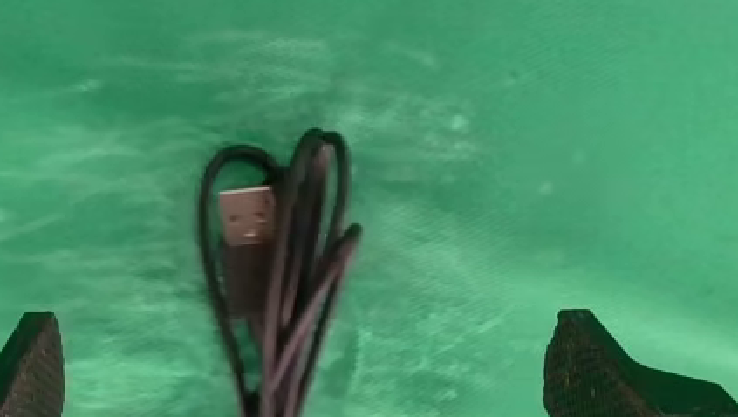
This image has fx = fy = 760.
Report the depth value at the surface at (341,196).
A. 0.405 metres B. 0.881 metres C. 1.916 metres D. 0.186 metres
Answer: D.
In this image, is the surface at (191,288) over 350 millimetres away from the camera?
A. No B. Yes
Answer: A.
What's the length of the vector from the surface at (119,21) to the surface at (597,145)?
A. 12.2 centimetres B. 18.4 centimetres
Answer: A.
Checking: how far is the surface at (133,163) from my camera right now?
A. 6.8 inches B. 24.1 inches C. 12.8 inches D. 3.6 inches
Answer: A.
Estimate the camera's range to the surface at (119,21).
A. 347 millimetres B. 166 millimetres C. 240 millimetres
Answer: B.
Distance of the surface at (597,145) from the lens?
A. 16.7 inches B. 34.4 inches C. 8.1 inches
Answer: C.
